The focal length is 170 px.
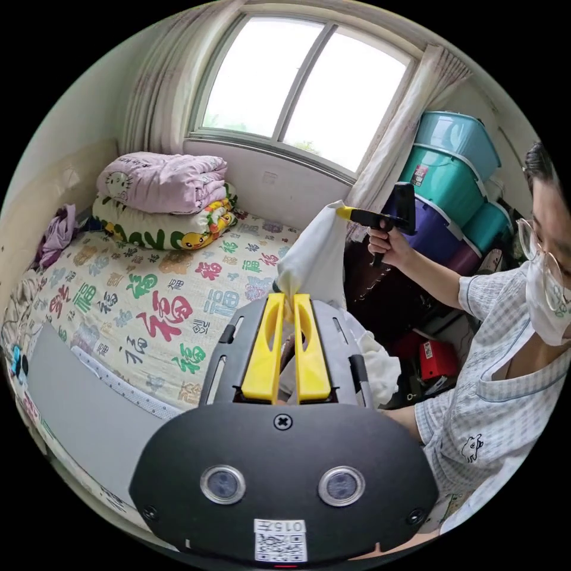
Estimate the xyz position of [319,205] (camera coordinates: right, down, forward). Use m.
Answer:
(0.245, -0.698, 1.257)

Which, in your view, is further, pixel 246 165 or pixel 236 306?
pixel 246 165

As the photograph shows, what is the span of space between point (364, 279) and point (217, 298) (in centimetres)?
91.1

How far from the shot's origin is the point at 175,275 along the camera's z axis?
0.73 m

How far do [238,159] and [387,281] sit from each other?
1.37 metres

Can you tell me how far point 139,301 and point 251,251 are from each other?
27.95 inches

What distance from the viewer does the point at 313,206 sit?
1274mm

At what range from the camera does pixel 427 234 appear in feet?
2.28

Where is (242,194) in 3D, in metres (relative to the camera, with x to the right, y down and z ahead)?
(-0.393, -0.806, 1.231)

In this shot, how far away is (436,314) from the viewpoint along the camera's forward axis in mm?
1004

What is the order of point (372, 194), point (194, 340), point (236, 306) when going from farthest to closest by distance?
1. point (372, 194)
2. point (236, 306)
3. point (194, 340)

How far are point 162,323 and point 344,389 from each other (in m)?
0.75

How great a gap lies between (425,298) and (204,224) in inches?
59.80

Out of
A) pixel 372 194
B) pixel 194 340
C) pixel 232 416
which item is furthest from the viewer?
pixel 372 194

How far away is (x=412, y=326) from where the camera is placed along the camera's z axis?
3.720 feet

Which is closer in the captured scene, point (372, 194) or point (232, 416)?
point (232, 416)

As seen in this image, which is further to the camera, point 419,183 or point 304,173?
point 304,173

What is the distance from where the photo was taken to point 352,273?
47.29 inches

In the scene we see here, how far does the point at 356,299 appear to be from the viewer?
1.11 meters

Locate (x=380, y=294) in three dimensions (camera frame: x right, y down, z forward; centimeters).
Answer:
(60.6, 2.4, 101.4)

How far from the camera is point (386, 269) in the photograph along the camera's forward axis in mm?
891

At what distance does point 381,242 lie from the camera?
318 millimetres

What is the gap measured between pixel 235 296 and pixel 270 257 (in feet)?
1.34
